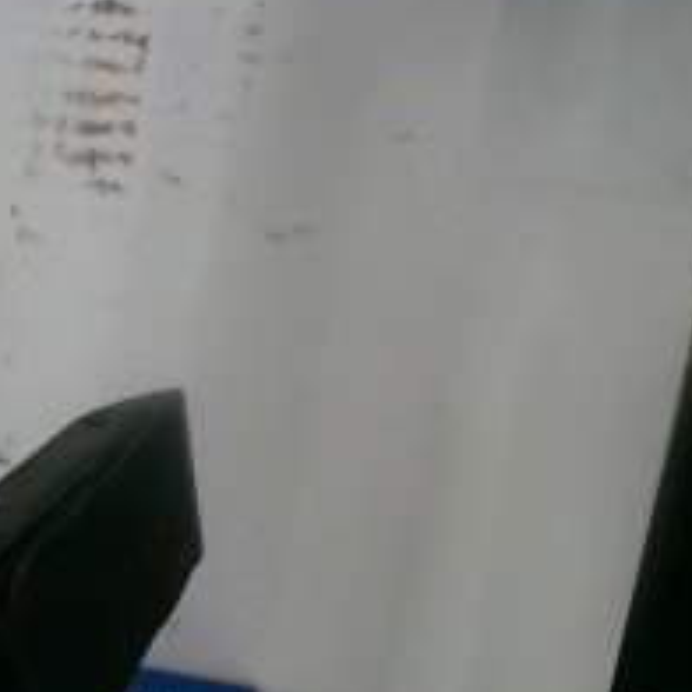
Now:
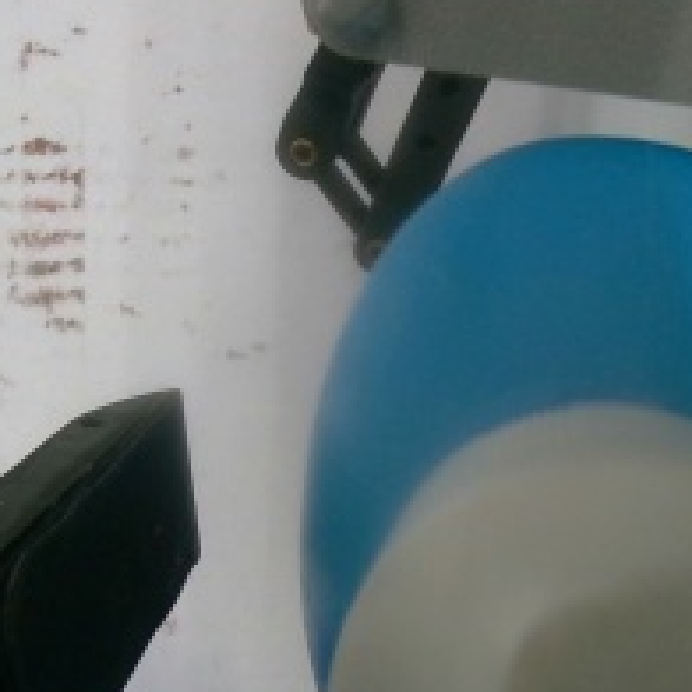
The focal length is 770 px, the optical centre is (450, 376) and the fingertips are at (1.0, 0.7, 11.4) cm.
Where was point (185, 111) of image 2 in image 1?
out of view
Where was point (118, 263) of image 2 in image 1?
[170, 131]
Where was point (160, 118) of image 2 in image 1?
out of view
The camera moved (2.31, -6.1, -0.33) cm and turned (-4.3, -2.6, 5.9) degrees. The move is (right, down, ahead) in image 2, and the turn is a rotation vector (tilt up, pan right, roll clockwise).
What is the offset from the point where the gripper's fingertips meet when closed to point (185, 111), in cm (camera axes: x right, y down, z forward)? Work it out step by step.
Match in image 1: out of view, so can't triangulate
Depth by eye ~ 28.2 cm
Right of the camera = (x - centre x) * depth / focal length = (185 - 450) * 28.2 / 770 = -9.7 cm
Down from the camera = (y - centre y) * depth / focal length = (111 - 376) * 28.2 / 770 = -9.7 cm
Offset = (right, down, depth) - fingertips = (-9.7, -9.7, 28.2) - (1.0, 0.7, 11.4) = (-10.7, -10.4, 16.8) cm
Would closing now pinch that exact spot? no
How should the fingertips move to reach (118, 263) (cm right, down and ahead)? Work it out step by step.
Match in image 1: (170, 131)
Lens distortion: small
Without the rotation = (170, 131) rotated by (4.3, 2.6, -5.9) degrees = (176, 99)
Disparity in y = 99 - 263 = -164 px
Pixels from centre = 99 - 376 = -277 px
Depth = (focal length * move down - pixels from centre * move ahead) / disparity = (770 * (-6.1) - (-277) * (-0.33)) / (-164) = (-4697 - 91.41) / (-164) = -4788.41 / (-164) = 29.2 cm
Right of the camera = (x - centre x) * depth / focal length = (118 - 450) * 29.2 / 770 = -12.6 cm
Down from the camera = (y - centre y) * depth / focal length = (263 - 376) * 29.2 / 770 = -4.3 cm
Offset = (right, down, depth) - fingertips = (-12.6, -4.3, 29.2) - (1.0, 0.7, 11.4) = (-13.6, -5.0, 17.8) cm
Would closing now pinch that exact spot? no
